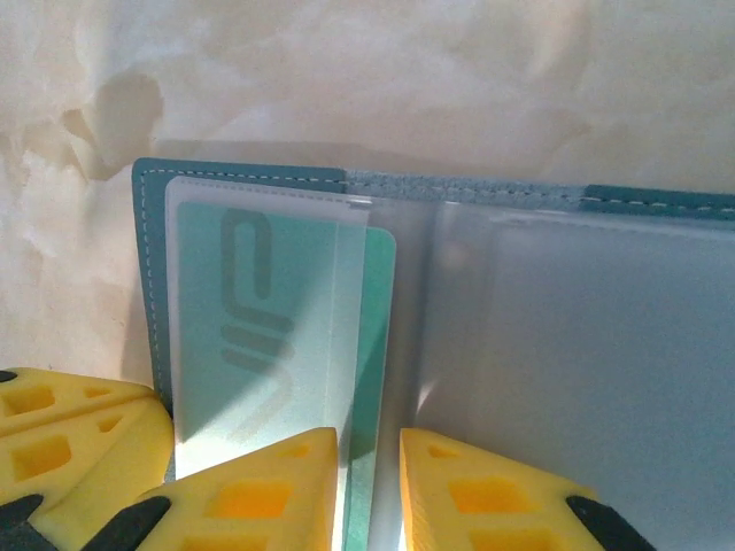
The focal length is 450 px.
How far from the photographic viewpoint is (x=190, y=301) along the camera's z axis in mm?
113

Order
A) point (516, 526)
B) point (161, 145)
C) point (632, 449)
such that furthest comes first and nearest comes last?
point (161, 145), point (632, 449), point (516, 526)

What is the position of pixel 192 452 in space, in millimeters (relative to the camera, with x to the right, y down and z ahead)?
(-49, 48, 124)

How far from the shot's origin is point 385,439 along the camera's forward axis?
9.7 centimetres

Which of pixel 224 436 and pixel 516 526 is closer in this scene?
pixel 516 526

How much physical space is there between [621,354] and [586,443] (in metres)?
0.02

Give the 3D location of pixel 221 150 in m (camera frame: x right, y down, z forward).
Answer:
(-0.035, -0.031, 0.107)

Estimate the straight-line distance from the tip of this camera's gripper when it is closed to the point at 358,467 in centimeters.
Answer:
0.9

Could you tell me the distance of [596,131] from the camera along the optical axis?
0.07 metres

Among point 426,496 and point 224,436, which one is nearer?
point 426,496

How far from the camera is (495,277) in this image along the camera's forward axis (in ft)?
0.27

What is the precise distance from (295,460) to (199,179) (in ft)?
0.22

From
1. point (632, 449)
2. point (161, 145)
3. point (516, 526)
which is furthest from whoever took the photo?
point (161, 145)

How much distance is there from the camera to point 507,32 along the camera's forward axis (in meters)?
0.08

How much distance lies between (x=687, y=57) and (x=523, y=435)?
0.07 m

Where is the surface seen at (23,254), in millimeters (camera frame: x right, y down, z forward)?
(-113, -9, 147)

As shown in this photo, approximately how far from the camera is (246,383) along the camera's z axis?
11.1 cm

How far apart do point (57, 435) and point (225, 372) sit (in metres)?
0.04

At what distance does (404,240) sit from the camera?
0.287 ft

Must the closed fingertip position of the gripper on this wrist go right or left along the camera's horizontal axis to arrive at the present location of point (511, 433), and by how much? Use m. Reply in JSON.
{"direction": "right", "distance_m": 0.027}

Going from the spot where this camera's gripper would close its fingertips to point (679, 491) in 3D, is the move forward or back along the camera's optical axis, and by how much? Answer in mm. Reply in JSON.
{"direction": "back", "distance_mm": 17}

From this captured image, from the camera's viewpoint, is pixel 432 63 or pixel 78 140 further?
pixel 78 140

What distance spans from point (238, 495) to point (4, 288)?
0.454ft

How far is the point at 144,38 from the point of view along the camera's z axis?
0.11 meters

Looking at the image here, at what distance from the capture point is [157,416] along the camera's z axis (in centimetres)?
11.8

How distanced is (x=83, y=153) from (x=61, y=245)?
30 mm

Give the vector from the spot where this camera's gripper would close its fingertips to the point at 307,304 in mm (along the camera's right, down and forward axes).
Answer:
(-14, -30, 5)
